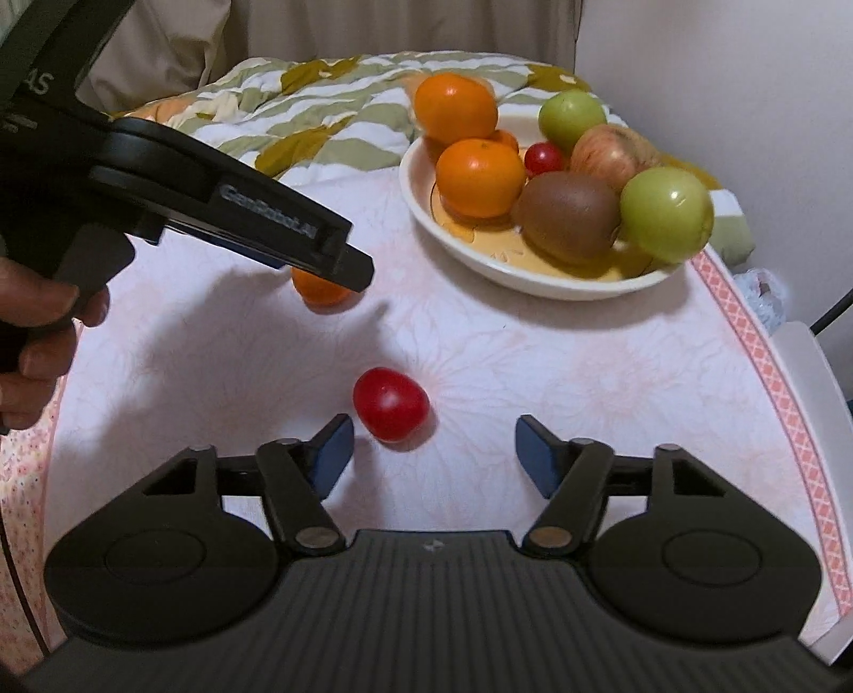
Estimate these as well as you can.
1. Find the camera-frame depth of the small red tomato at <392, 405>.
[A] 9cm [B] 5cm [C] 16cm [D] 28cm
[C]
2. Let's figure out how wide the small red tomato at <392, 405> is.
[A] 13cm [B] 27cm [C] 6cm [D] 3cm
[D]
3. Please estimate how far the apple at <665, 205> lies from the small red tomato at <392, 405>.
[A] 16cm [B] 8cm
[A]
